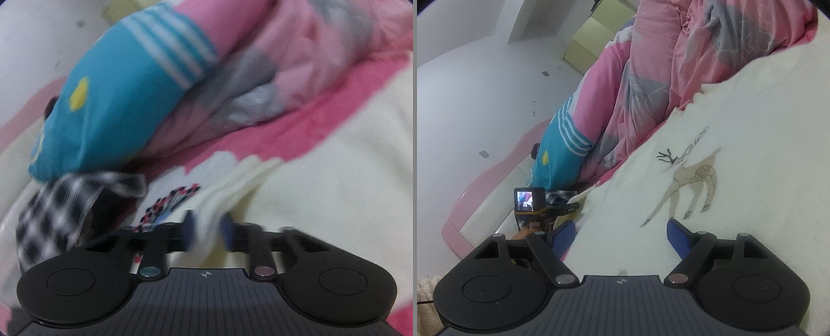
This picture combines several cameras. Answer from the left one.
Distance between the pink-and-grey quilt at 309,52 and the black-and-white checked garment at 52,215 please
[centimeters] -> 46.5
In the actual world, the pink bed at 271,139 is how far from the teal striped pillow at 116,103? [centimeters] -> 22.2
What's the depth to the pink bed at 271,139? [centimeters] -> 22.6
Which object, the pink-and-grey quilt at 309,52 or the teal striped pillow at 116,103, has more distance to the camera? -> teal striped pillow
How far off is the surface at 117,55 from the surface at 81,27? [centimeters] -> 158.5
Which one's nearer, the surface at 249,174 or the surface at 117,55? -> surface at 249,174
